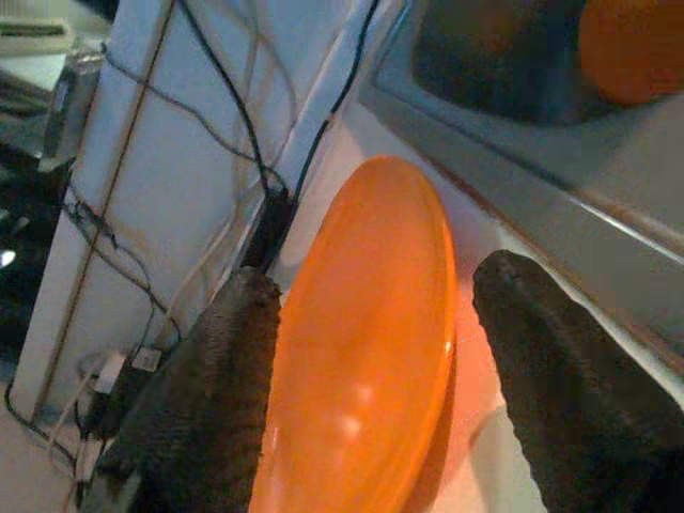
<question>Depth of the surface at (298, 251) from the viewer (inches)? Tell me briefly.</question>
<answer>About 16.7 inches from the camera.</answer>
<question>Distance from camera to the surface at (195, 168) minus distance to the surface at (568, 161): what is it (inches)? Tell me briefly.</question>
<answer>By about 13.7 inches.</answer>
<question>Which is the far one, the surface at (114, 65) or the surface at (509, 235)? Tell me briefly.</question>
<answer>the surface at (114, 65)</answer>
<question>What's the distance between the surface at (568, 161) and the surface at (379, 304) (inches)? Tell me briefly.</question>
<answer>~4.9 inches</answer>
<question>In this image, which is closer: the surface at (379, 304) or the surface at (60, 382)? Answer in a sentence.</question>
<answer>Pretty sure it's the surface at (379, 304).</answer>
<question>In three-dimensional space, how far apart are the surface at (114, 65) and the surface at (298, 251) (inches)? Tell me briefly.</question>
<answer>roughly 10.1 inches</answer>
